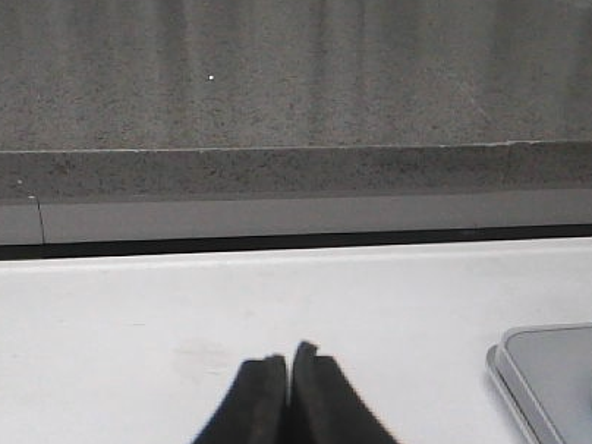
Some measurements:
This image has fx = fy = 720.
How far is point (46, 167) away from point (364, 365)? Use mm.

Somewhere around 273 mm.

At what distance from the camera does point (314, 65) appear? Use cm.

It's roughly 71.9 cm from the lens.

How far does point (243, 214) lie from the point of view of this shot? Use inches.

That's 23.1 in.

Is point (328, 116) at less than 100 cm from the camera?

yes

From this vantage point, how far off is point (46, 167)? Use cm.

Close to 53.2 cm.

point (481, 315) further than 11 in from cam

yes

